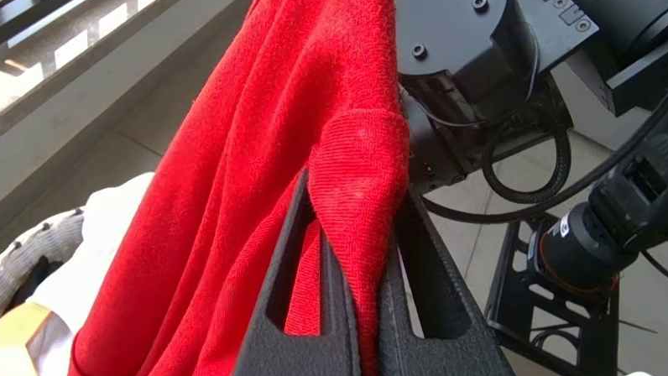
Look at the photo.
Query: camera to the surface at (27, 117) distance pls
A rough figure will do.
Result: Roughly 90 centimetres from the viewpoint.
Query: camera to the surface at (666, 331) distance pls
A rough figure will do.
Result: Roughly 141 centimetres from the viewpoint.
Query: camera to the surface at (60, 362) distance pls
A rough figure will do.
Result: Roughly 58 centimetres from the viewpoint.
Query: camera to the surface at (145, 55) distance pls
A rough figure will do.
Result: Roughly 118 centimetres from the viewpoint.
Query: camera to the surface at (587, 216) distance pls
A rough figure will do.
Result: Roughly 63 centimetres from the viewpoint.
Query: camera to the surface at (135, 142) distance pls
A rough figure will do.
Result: Roughly 120 centimetres from the viewpoint.
